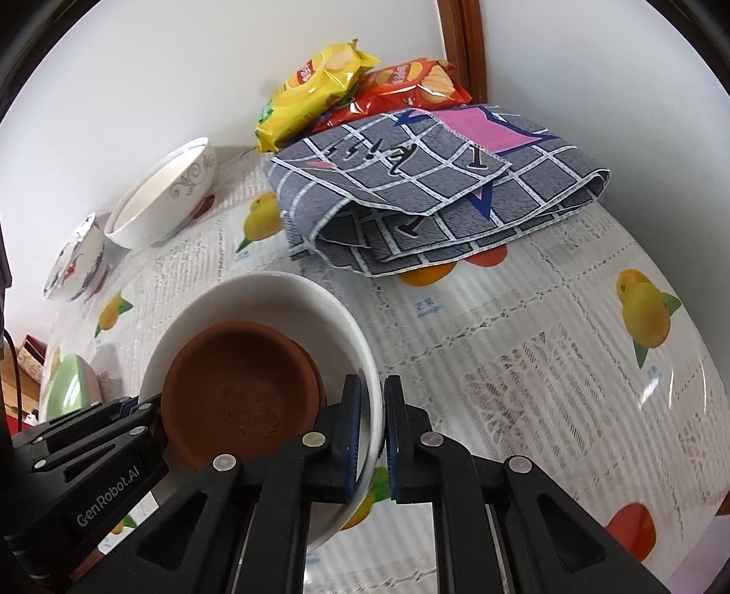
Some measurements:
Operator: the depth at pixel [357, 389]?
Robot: Roughly 0.097 m
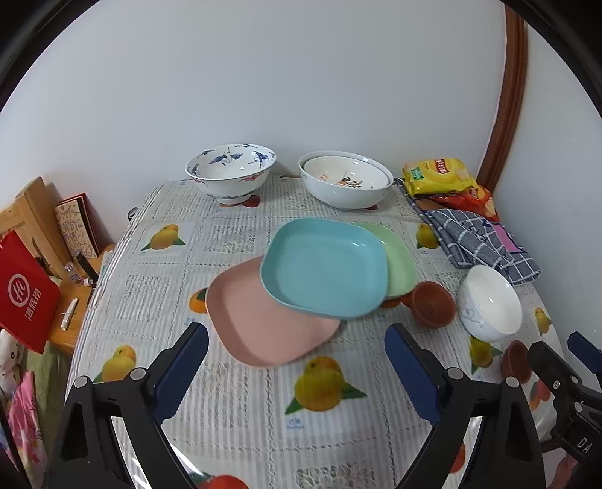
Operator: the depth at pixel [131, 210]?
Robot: Roughly 0.469 m
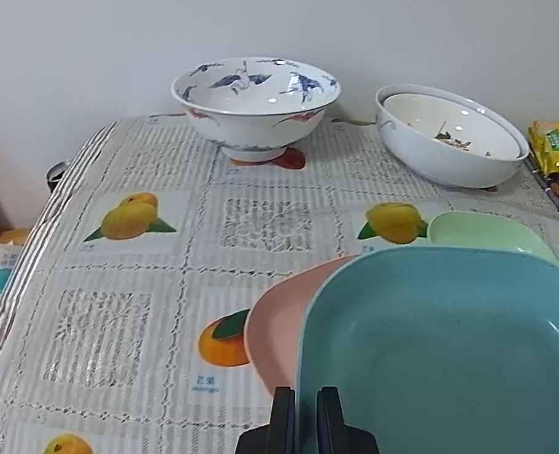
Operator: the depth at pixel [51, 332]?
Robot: Roughly 0.242 m
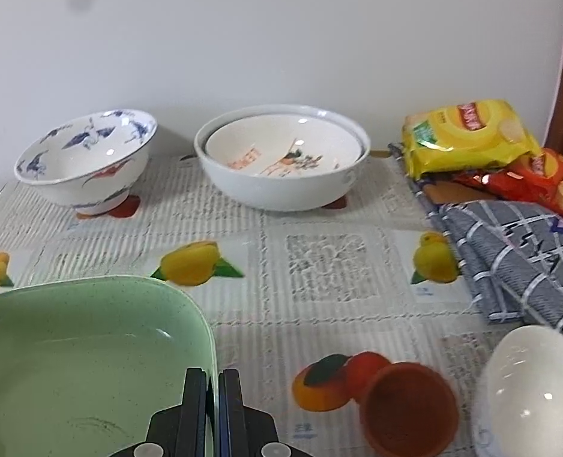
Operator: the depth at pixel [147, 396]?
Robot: Roughly 0.130 m
